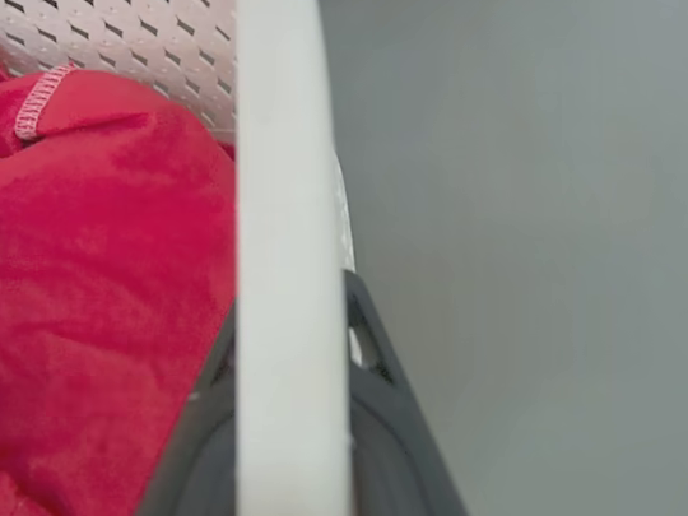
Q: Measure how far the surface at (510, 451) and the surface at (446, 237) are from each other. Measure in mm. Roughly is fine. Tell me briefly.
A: Close to 69 mm.
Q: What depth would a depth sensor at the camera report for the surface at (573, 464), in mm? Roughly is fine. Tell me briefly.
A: I'd say 203 mm.
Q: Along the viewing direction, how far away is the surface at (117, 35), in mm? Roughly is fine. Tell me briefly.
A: Roughly 159 mm from the viewpoint.
